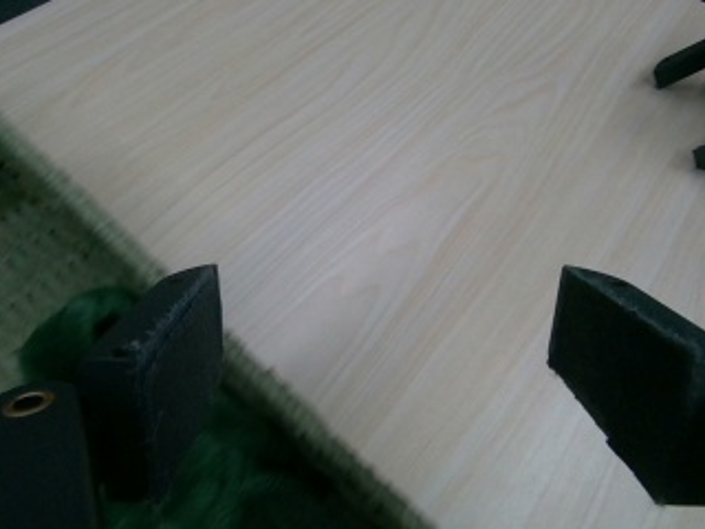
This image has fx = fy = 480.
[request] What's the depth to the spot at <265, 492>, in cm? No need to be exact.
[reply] 22 cm
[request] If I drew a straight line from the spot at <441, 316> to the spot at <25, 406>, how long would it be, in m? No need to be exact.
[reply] 0.24 m
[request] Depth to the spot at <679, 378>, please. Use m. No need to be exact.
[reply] 0.07 m
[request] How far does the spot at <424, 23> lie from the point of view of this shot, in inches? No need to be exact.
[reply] 16 in
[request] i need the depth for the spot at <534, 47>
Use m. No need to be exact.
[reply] 0.41 m
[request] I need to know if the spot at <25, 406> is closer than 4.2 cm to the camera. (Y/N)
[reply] N
